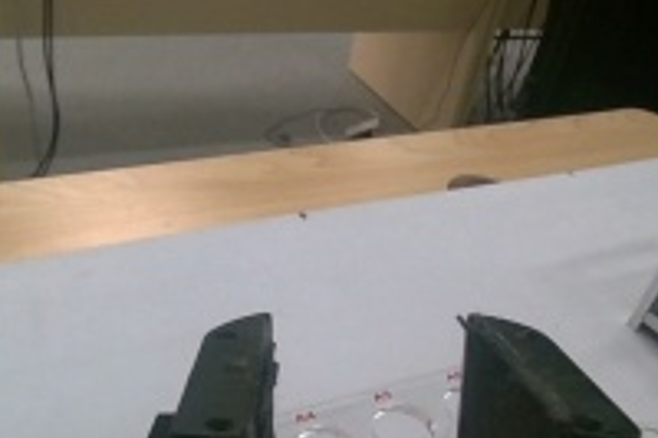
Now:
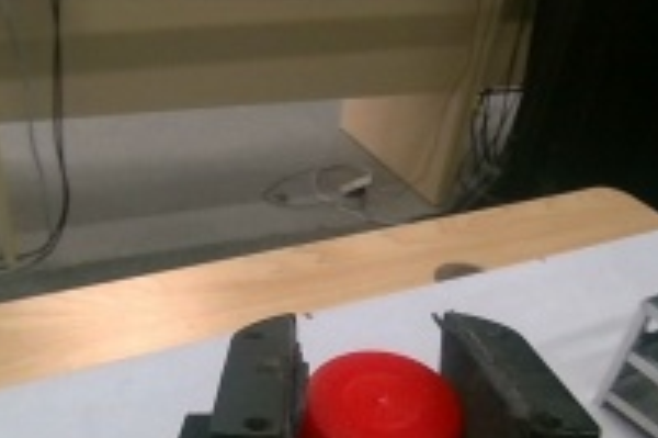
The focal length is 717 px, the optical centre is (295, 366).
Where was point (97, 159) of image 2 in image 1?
[91, 90]
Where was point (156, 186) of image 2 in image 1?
[153, 119]
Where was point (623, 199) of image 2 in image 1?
[657, 121]
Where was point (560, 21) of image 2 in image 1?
out of view
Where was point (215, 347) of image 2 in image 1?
[192, 242]
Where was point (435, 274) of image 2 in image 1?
[449, 184]
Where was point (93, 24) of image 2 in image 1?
out of view
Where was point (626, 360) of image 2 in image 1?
out of view
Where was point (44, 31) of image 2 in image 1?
out of view
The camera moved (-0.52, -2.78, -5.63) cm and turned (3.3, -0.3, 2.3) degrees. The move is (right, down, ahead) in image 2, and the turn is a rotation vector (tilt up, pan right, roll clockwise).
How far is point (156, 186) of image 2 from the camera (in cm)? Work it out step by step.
Same point in image 1: (153, 119)
Lens distortion: small
Corrected for the turn = (153, 119) rotated by (-3.3, 0.3, -2.3) degrees = (151, 170)
Parallax in y = 170 − 186 = -16 px
Pixels from centre = 170 − 366 = -196 px
Depth = (focal length × move down − pixels from centre × move ahead) / parallax = (717 × (-2.78) − (-196) × (-5.63)) / (-16) = (-1993.26 − 1103.48) / (-16) = -3096.74 / (-16) = 193.5 cm
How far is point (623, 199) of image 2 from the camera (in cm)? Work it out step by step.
Same point in image 1: (657, 121)
Lens distortion: small
Corrected for the turn = (657, 121) rotated by (-3.3, 0.3, -2.3) degrees = (646, 152)
Parallax in y = 152 − 199 = -47 px
Pixels from centre = 152 − 366 = -214 px
Depth = (focal length × move down − pixels from centre × move ahead) / parallax = (717 × (-2.78) − (-214) × (-5.63)) / (-47) = (-1993.26 − 1204.82) / (-47) = -3198.08 / (-47) = 68.0 cm
